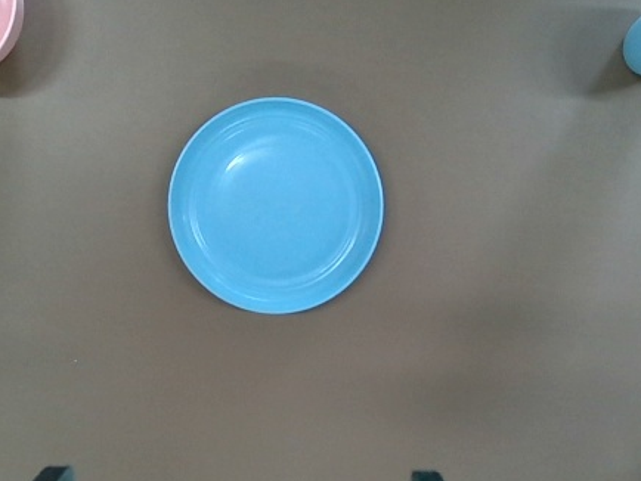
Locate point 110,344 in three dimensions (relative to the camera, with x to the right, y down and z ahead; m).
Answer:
(-0.213, 0.105, 0.559)

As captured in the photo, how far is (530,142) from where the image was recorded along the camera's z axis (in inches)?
21.93

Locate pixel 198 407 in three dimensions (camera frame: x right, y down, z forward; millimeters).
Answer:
(-125, 172, 570)

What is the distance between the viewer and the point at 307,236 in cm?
55.1

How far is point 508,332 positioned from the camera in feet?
1.888

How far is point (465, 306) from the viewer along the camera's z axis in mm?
571

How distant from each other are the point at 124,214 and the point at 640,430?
56.5cm

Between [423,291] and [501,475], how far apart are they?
0.707 ft

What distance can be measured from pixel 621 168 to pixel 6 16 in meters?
0.587

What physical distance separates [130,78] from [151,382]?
0.298 meters

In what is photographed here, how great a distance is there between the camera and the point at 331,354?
57.0 centimetres

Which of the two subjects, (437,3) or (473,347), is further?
(473,347)

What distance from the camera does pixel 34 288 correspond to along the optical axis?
21.66 inches

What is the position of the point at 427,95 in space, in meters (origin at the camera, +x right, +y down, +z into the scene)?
(0.099, -0.135, 0.548)

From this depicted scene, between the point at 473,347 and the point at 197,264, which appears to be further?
the point at 473,347

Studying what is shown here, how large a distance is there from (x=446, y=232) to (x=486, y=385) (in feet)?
0.533

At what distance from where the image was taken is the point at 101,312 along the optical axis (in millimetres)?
556

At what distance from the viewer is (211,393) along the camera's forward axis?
0.569m

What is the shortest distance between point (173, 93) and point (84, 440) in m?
0.364

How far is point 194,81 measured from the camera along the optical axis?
53.8 cm
